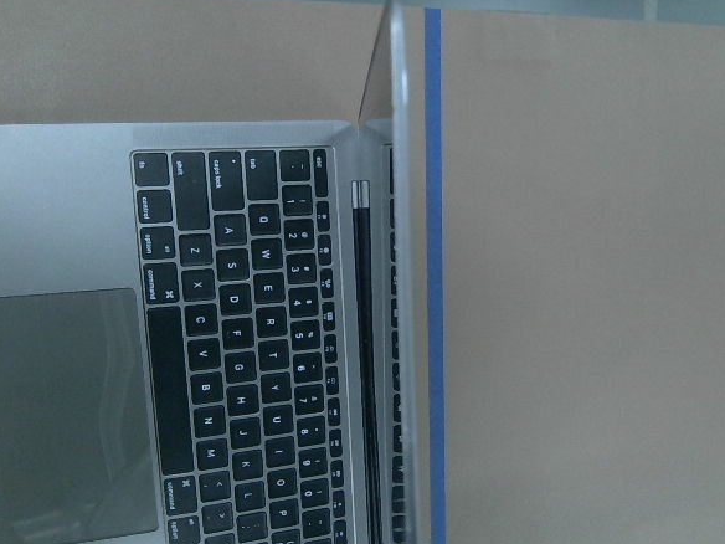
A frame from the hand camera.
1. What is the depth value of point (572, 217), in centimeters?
The depth is 37 centimeters.
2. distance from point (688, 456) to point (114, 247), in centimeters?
Looks like 41 centimeters.
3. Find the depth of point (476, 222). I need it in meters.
The camera is 0.36 meters from point (476, 222).
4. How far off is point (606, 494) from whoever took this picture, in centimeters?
The camera is 40 centimeters from point (606, 494).
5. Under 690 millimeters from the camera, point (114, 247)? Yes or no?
yes
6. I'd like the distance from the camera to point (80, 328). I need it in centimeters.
It's 31 centimeters away.
